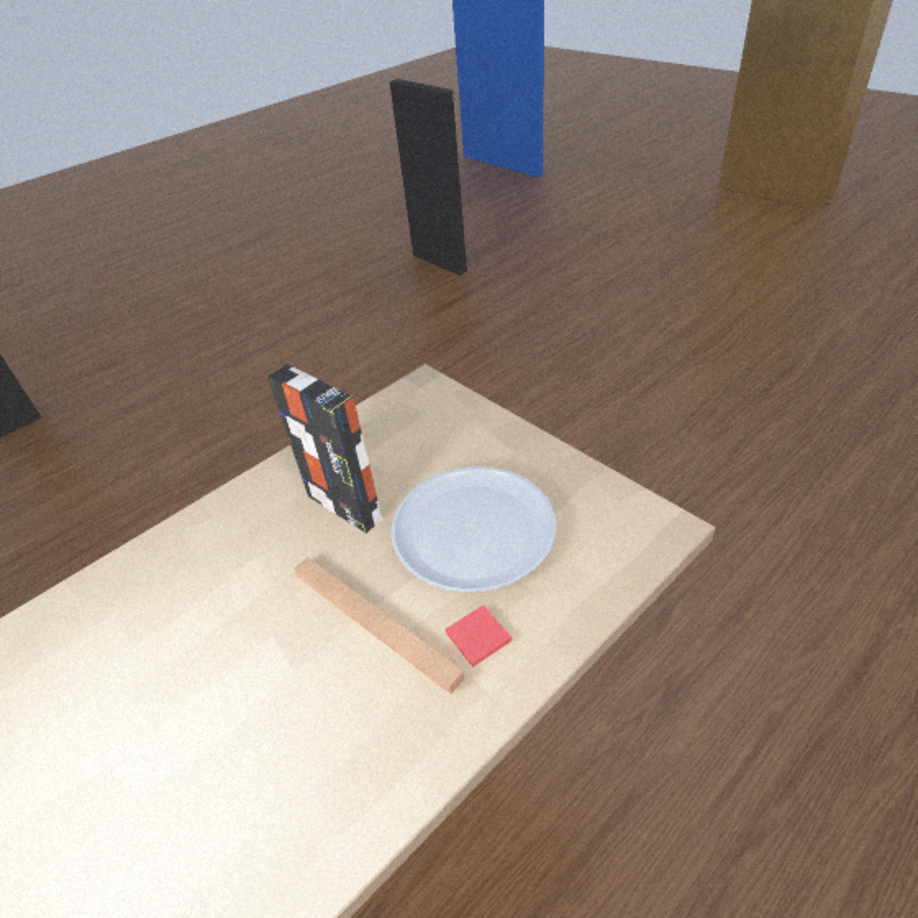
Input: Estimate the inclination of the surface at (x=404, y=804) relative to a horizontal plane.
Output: 0°
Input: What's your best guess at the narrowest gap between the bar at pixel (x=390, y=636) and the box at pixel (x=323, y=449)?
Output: 82 mm
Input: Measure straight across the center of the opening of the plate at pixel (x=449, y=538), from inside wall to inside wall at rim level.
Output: 209 mm
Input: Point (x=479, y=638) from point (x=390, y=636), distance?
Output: 102 mm
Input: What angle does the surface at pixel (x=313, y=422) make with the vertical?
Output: 0°
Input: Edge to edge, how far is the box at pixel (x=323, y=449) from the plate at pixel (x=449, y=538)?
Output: 21 mm
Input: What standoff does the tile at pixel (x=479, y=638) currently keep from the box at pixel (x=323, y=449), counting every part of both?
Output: 195 mm
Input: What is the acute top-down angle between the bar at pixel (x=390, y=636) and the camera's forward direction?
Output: 45°
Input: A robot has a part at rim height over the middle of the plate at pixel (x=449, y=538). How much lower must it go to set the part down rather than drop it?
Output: 12 mm
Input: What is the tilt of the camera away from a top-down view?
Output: 47°
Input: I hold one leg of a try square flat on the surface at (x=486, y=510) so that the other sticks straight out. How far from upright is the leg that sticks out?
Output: 0°
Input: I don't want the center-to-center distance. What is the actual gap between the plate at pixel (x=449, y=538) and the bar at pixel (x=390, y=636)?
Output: 63 mm
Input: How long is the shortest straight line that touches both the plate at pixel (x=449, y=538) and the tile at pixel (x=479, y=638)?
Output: 16 mm
